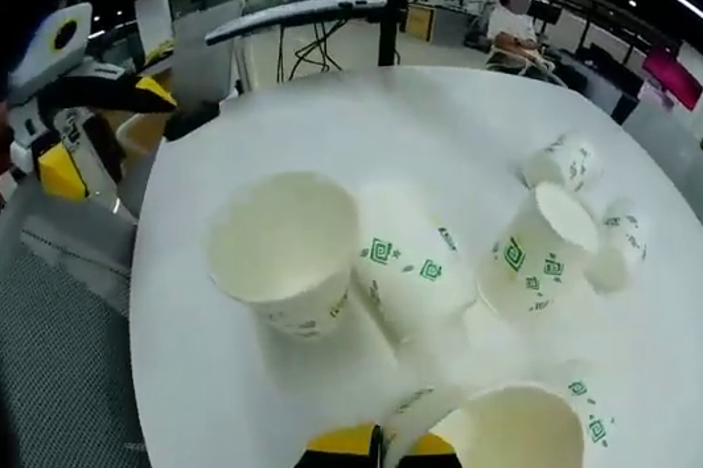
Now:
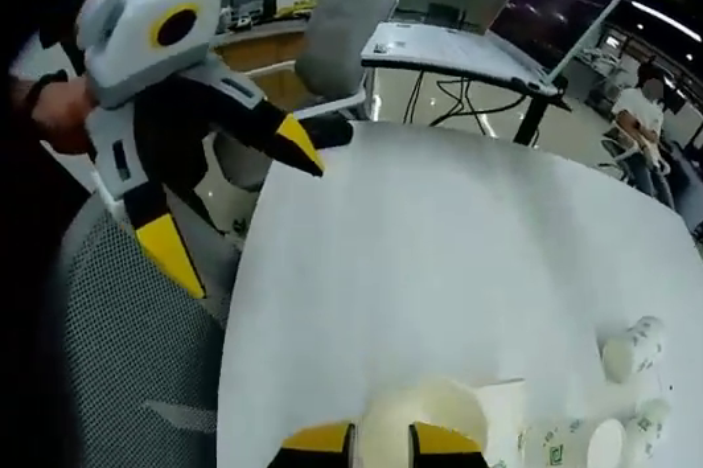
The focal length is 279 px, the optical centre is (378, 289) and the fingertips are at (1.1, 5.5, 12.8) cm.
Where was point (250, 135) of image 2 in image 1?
[118, 102]
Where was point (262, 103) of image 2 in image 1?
[124, 75]
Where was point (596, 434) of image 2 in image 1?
[539, 194]
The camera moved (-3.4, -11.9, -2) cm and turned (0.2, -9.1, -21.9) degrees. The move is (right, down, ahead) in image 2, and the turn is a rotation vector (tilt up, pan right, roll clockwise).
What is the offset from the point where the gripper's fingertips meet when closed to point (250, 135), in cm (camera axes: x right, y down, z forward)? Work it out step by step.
Match in image 1: (118, 102)
Lens distortion: too large to triangulate
Depth ≈ 15.5 cm
Right of the camera ≈ -8.8 cm
Down from the camera ≈ -10.5 cm
From the fingertips = (right, down, depth) − fingertips = (-8.8, -10.5, 15.5) − (1.1, 5.5, 12.8) = (-9.9, -16.0, 2.7) cm
Is that point where the fingertips would close? no
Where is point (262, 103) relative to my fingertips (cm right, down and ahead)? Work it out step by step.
Match in image 1: (124, 75)
Lens distortion: too large to triangulate
Depth ≈ 14.4 cm
Right of the camera ≈ -7.8 cm
Down from the camera ≈ -12.4 cm
From the fingertips = (right, down, depth) − fingertips = (-7.8, -12.4, 14.4) − (1.1, 5.5, 12.8) = (-8.9, -17.9, 1.6) cm
Is that point where the fingertips would close? no
